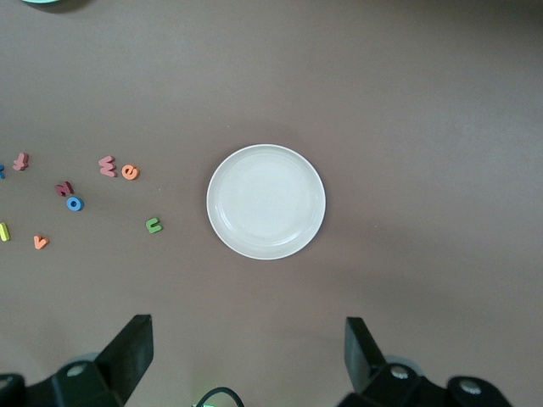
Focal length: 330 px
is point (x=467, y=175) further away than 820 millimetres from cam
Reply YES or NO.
NO
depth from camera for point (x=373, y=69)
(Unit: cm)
52 centimetres
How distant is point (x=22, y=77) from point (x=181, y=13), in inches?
11 inches
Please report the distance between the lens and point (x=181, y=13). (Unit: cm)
51 centimetres
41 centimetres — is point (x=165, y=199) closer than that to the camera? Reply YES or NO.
NO
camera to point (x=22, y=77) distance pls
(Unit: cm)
54 centimetres
